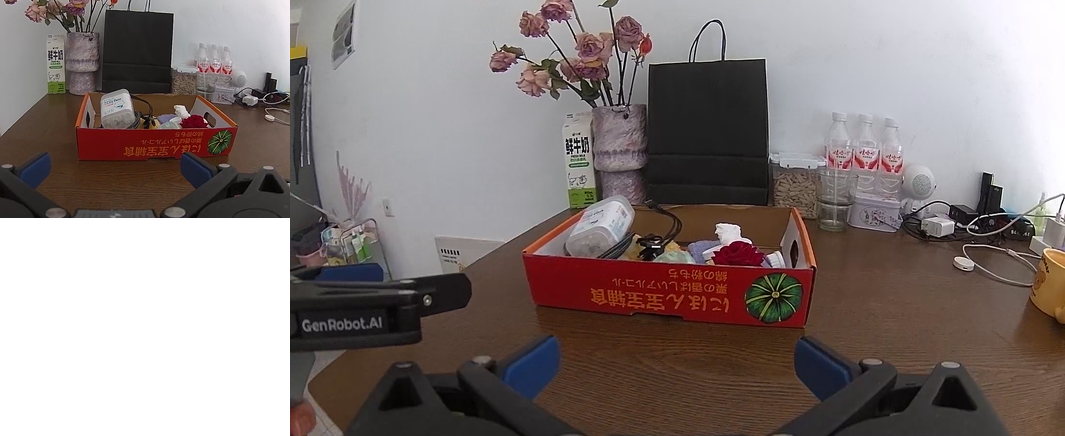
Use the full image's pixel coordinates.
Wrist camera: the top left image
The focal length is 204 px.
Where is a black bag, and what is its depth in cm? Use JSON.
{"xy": [138, 52], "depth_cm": 71.6}
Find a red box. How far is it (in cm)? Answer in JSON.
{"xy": [153, 143], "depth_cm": 36.4}
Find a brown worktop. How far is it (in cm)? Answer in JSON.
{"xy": [52, 122], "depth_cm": 53.1}
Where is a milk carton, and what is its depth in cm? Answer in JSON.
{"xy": [55, 64], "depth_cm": 75.2}
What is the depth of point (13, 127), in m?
0.490
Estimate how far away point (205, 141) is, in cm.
37.0
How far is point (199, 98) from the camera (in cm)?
57.2
